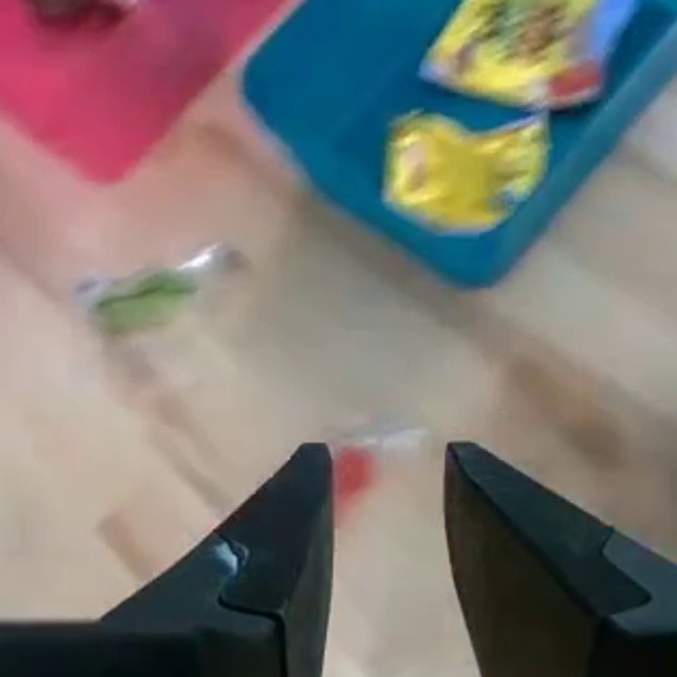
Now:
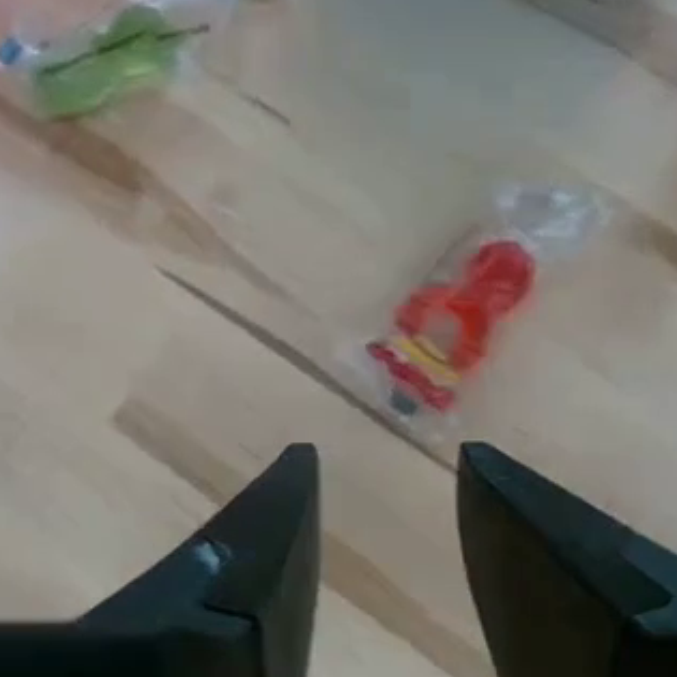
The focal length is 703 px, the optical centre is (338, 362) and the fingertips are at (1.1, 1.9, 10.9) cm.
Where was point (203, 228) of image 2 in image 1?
[181, 408]
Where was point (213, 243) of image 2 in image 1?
[183, 421]
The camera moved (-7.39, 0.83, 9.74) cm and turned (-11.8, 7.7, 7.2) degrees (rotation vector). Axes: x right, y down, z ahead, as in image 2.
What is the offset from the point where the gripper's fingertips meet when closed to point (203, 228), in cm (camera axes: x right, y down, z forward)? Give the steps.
Same point in image 1: (181, 408)
Lens distortion: small
With the camera's turn undone = (181, 408) rotated by (11.8, -7.7, -7.2) degrees = (75, 288)
Shift in x = 75 − 203 = -128 px
Pixels from centre = 75 − 338 = -263 px
Depth = (focal length × move right − pixels from centre × move ahead) / shift = (703 × (-7.39) − (-263) × 9.74) / (-128) = (-5195.17 − (-2561.62)) / (-128) = -2633.55 / (-128) = 20.6 cm
Right of the camera = (x − centre x) × depth / focal length = (203 − 338) × 20.6 / 703 = -4.0 cm
Down from the camera = (y − centre y) × depth / focal length = (228 − 362) × 20.6 / 703 = -3.9 cm
Offset = (right, down, depth) − fingertips = (-4.0, -3.9, 20.6) − (1.1, 1.9, 10.9) = (-5.1, -5.8, 9.7) cm
Is that point where the fingertips would close? no
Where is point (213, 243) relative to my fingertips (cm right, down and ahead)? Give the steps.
Same point in image 1: (183, 421)
Lens distortion: small
With the camera's turn undone = (183, 421) rotated by (11.8, -7.7, -7.2) degrees = (80, 301)
Shift in x = 80 − 213 = -133 px
Pixels from centre = 80 − 338 = -258 px
Depth = (focal length × move right − pixels from centre × move ahead) / shift = (703 × (-7.39) − (-258) × 9.74) / (-133) = (-5195.17 − (-2512.92)) / (-133) = -2682.25 / (-133) = 20.2 cm
Right of the camera = (x − centre x) × depth / focal length = (213 − 338) × 20.2 / 703 = -3.6 cm
Down from the camera = (y − centre y) × depth / focal length = (243 − 362) × 20.2 / 703 = -3.4 cm
Offset = (right, down, depth) − fingertips = (-3.6, -3.4, 20.2) − (1.1, 1.9, 10.9) = (-4.7, -5.3, 9.3) cm
Is that point where the fingertips would close? no
